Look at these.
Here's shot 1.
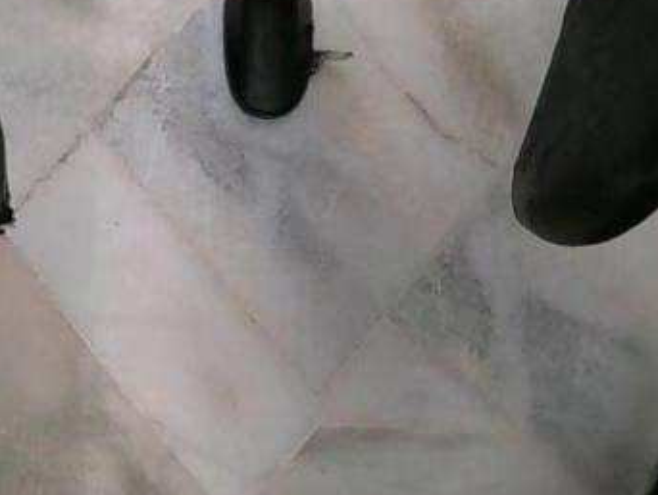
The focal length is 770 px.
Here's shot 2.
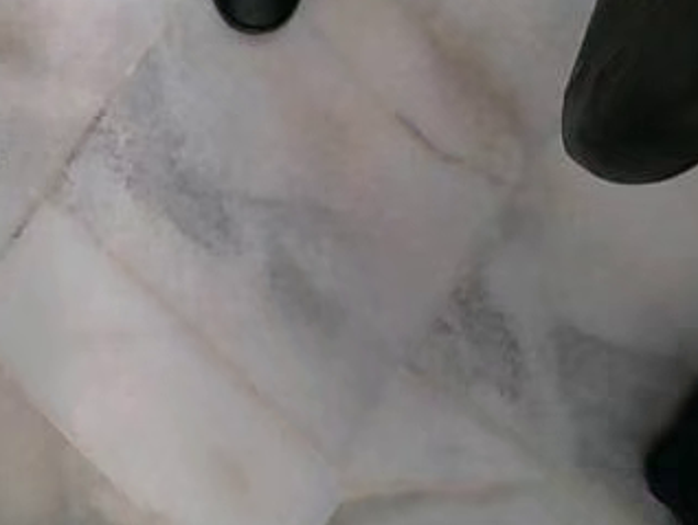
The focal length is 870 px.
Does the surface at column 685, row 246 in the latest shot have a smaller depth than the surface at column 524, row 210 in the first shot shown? No
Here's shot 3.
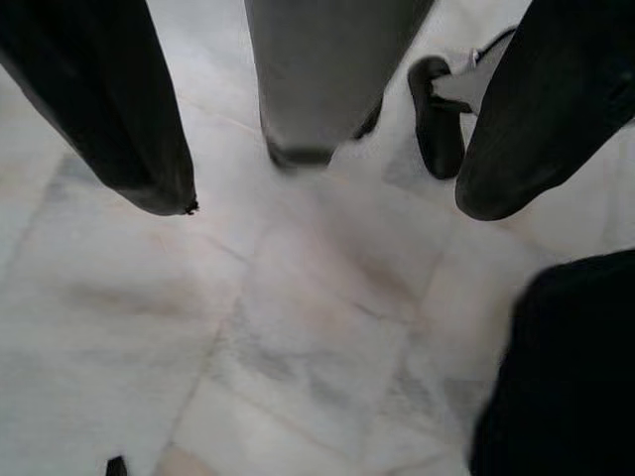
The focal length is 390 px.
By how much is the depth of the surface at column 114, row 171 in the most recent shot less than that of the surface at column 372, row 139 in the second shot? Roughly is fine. 0.54 m
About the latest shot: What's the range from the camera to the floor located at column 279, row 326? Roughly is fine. 0.57 m
